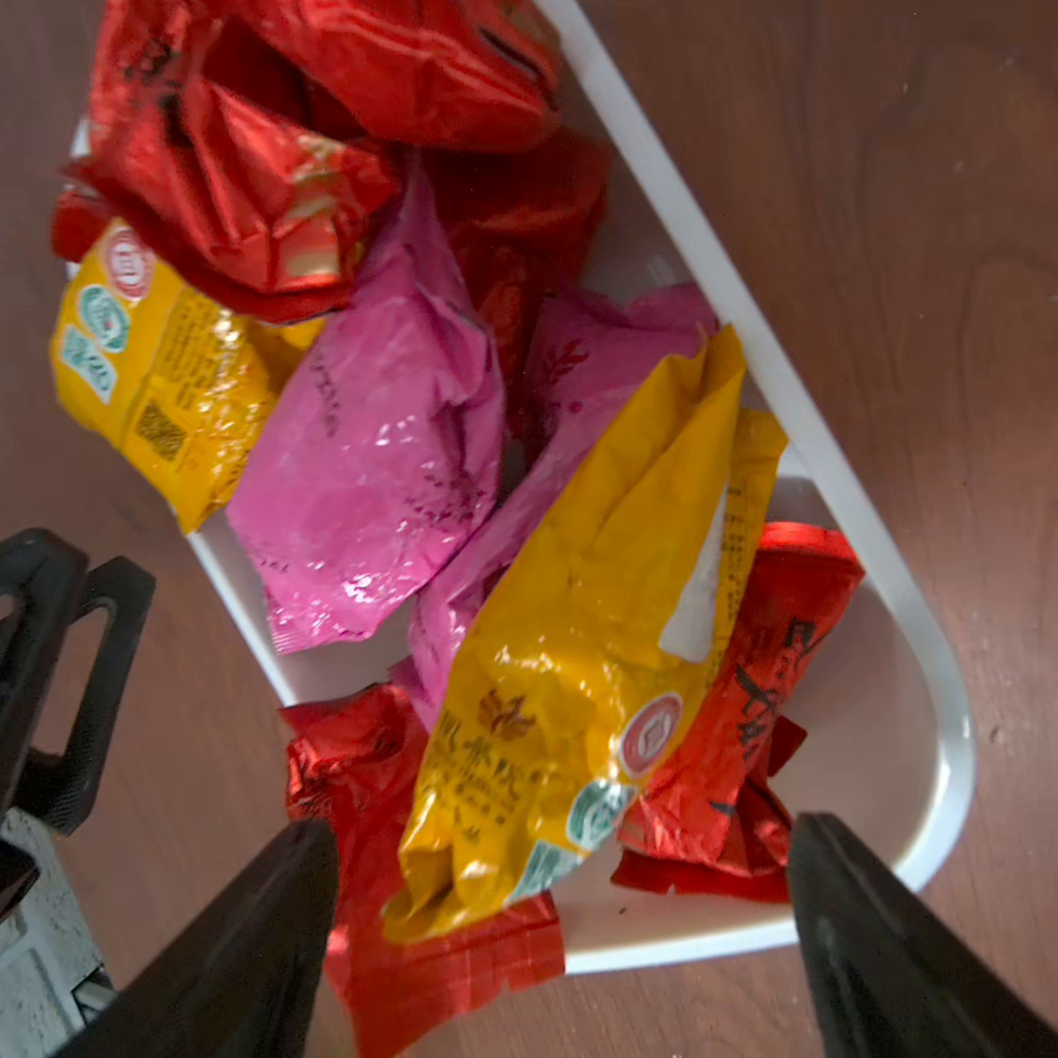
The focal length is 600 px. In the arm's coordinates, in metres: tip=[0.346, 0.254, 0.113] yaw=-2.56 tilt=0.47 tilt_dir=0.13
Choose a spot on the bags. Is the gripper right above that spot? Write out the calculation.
Bags: pixel (378, 433)
Going straight down, the gripper lands at: (585, 838)
Gap right in the image ~ -0.052 m
Gap up in the image ~ 0.057 m
Image right, in the arm's axes = (cos(yaw), sin(yaw)) = (cos(-2.56), sin(-2.56)) = (-0.836, -0.549)
Image up, in the arm's axes = (-sin(yaw), cos(yaw)) = (0.549, -0.836)
Move = gap right * image right + gap up * image up = -0.052 * (-0.836, -0.549) + 0.057 * (0.549, -0.836) = (0.075, -0.019) m
New position = tip + move = (0.346, 0.254) + (0.075, -0.019) = (0.421, 0.235) m
Distance to move = sqrt(0.075**2 + (-0.019)**2) = 0.077 m
Lined up (within 0.02 m)? 0.077 >= 0.02, so no
